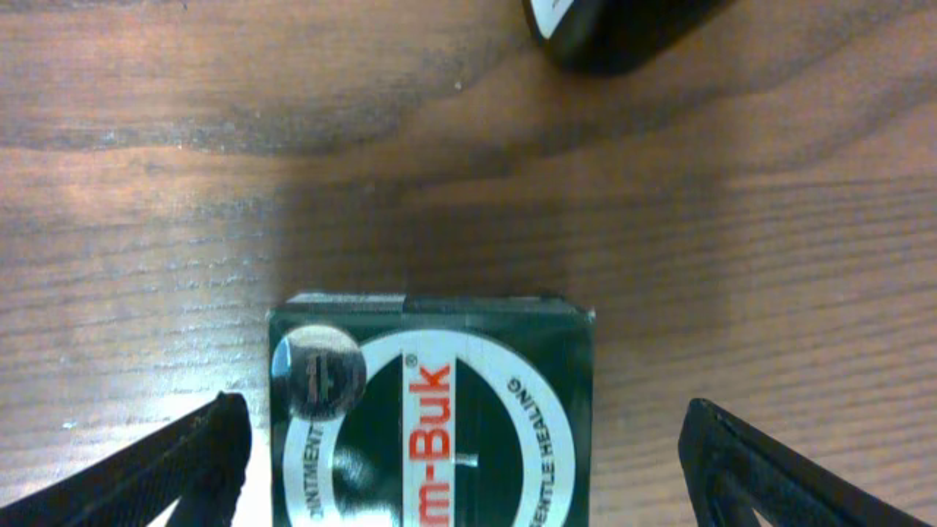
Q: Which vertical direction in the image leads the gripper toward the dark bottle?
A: up
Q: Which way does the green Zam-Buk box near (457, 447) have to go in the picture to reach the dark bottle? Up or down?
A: up
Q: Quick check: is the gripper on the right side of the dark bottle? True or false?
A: false
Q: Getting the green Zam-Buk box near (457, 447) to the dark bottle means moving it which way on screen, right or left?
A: right
